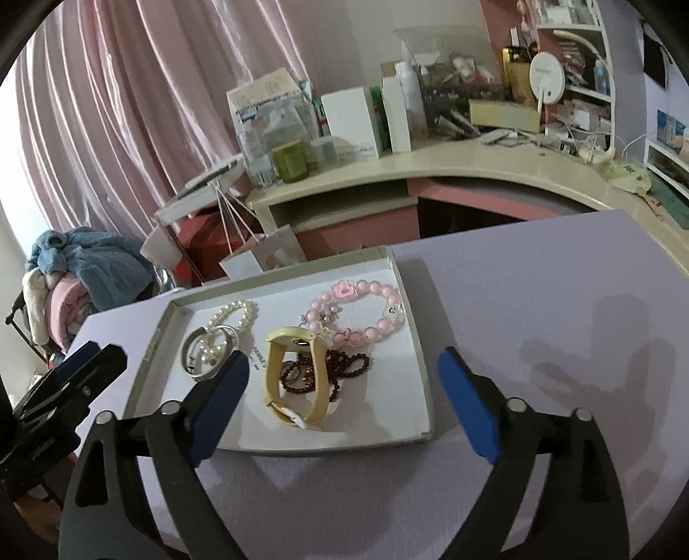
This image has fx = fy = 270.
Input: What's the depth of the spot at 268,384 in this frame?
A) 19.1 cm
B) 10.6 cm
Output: A
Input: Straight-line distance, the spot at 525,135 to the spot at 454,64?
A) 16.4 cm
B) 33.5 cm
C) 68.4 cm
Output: B
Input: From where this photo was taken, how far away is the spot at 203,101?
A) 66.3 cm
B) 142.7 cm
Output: A
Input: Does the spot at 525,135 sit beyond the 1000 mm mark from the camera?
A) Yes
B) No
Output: B
